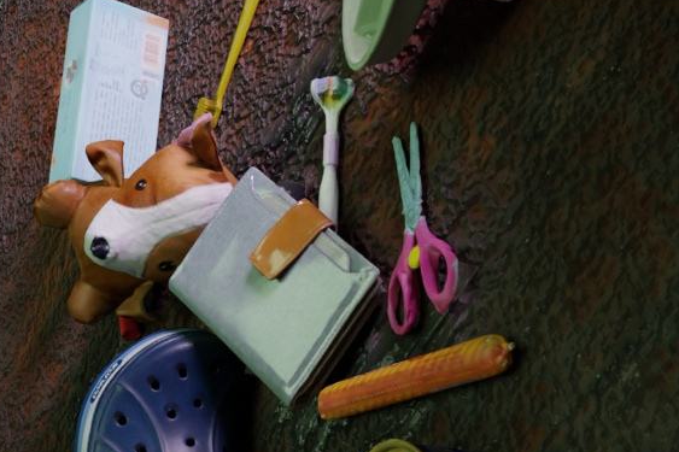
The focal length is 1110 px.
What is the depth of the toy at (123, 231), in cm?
81.0
